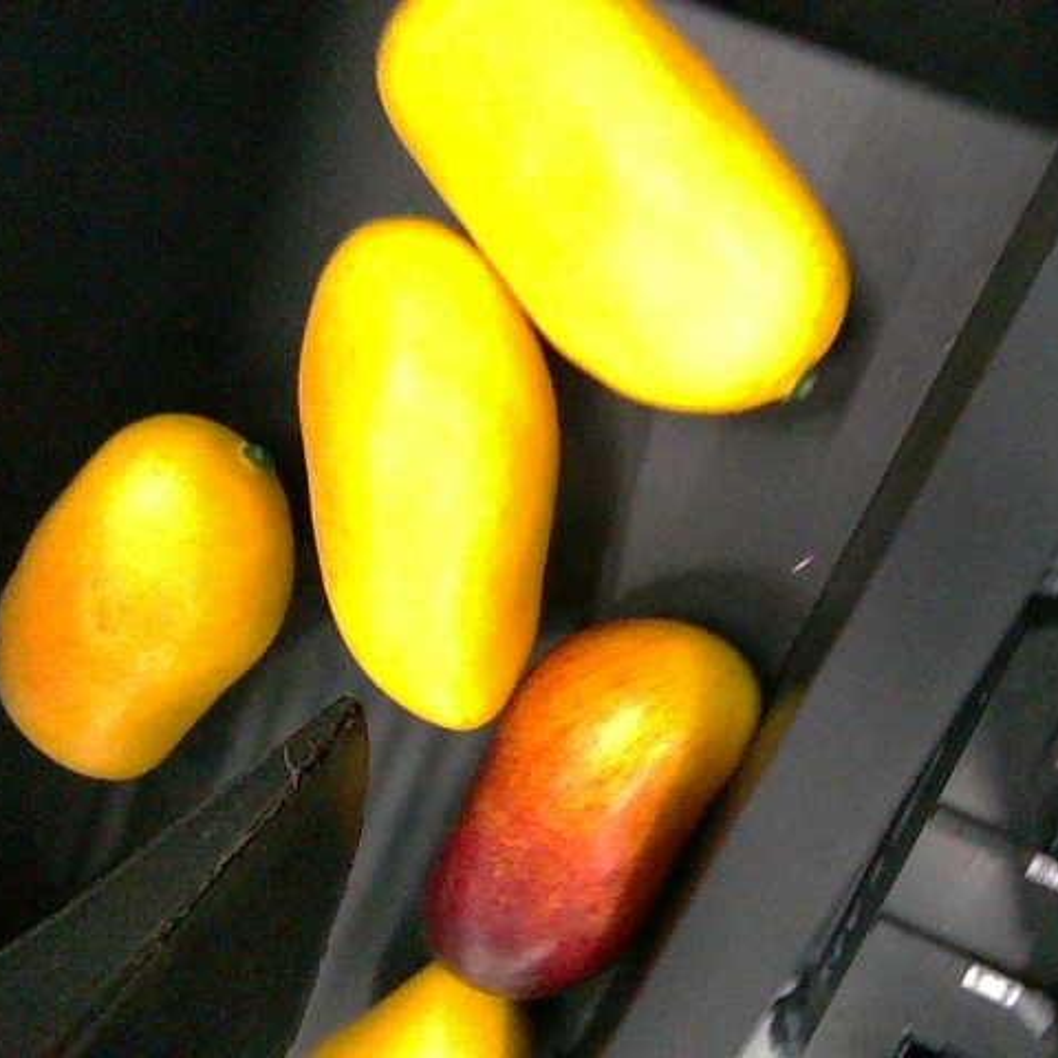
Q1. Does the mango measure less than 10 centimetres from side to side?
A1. yep

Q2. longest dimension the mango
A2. 12.0 centimetres end to end.

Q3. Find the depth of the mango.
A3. About 19.3 centimetres.

